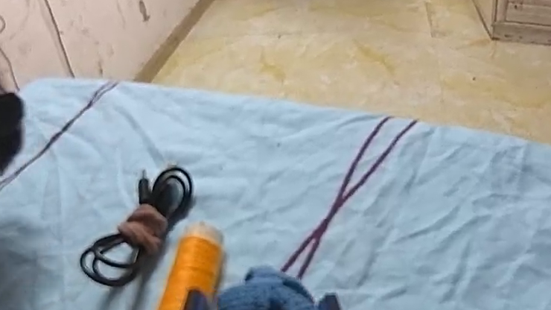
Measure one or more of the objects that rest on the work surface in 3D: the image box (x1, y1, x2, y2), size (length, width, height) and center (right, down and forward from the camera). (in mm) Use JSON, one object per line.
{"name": "coiled black cable", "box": [80, 166, 194, 288], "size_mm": [70, 36, 18], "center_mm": [-62, 31, 205]}

